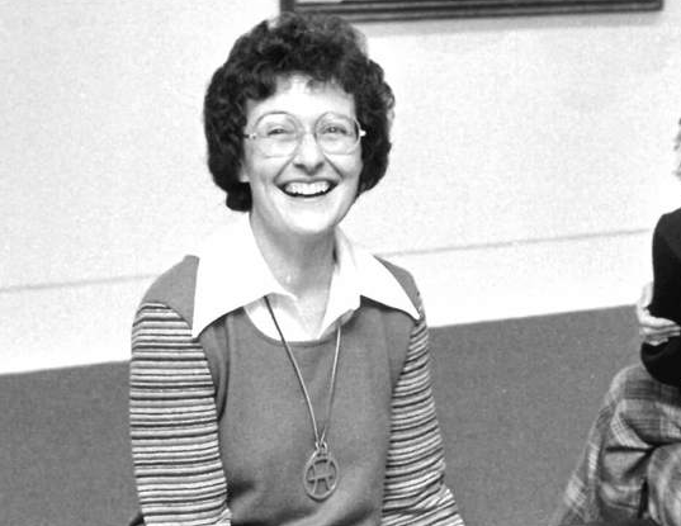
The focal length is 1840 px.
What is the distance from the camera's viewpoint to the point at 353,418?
368cm

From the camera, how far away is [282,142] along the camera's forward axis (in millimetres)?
3598

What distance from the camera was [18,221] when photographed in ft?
27.6

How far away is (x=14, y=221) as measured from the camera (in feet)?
27.6

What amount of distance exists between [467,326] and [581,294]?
0.72 metres

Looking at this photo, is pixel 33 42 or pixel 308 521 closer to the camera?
pixel 308 521

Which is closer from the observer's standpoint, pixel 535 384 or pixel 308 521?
pixel 308 521

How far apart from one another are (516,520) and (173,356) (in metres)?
3.16

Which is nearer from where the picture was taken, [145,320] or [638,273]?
[145,320]

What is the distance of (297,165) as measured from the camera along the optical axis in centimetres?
358

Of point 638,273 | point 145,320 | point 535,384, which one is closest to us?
point 145,320

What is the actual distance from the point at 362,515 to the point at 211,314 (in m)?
0.56

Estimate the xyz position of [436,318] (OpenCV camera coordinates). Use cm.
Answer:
(48, 28, 922)

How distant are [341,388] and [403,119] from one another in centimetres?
541

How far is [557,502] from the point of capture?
665cm

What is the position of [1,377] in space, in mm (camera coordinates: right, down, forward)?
(-1521, 512, 8454)

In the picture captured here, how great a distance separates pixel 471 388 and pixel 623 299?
1837 millimetres

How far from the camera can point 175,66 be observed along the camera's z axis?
8514 millimetres

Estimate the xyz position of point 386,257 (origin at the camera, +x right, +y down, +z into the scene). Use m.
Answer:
(0.23, -0.03, 9.11)

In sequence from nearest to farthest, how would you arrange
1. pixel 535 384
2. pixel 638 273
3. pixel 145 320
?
pixel 145 320 < pixel 535 384 < pixel 638 273

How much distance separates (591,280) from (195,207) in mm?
2180

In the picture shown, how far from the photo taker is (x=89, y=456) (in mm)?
7250

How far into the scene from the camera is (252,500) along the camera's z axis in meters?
3.64
